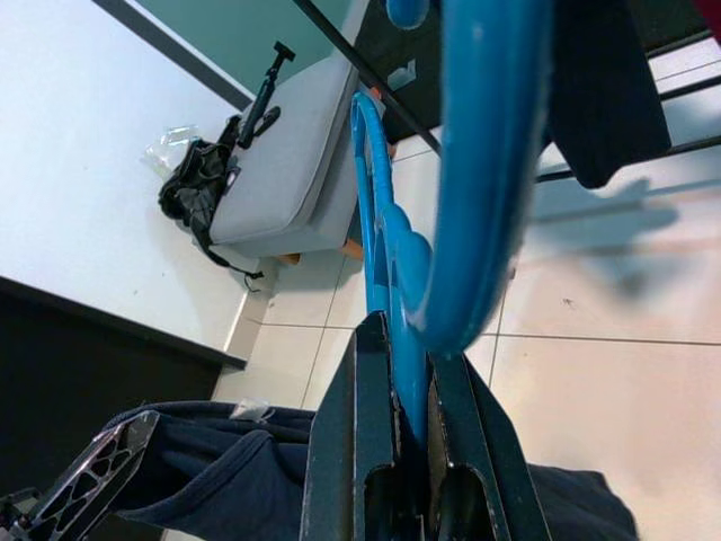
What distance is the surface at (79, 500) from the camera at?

22.3 cm

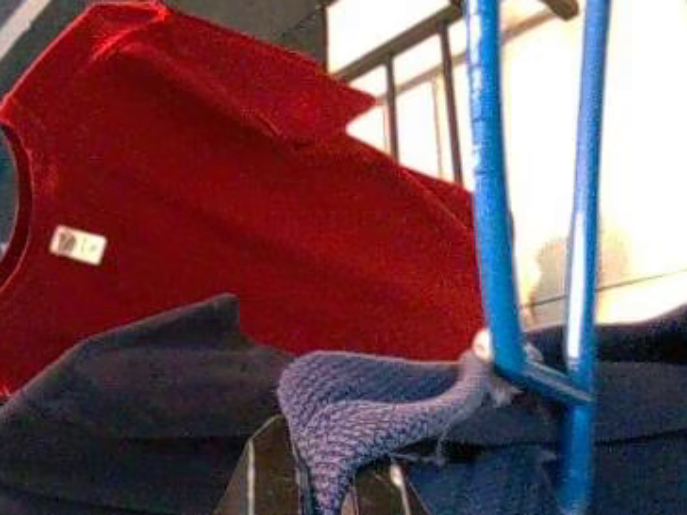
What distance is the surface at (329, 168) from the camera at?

70.2 cm

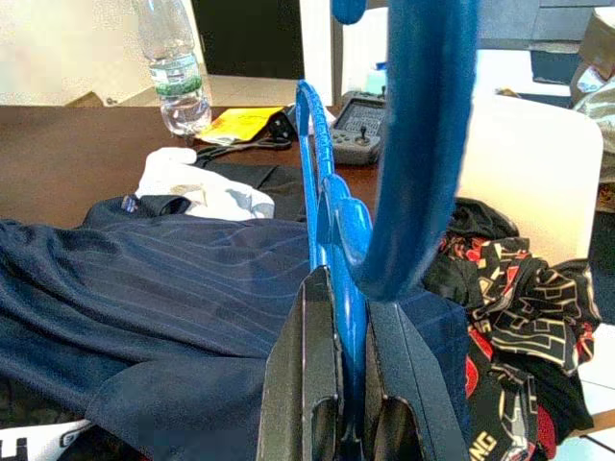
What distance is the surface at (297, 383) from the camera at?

6.9 cm

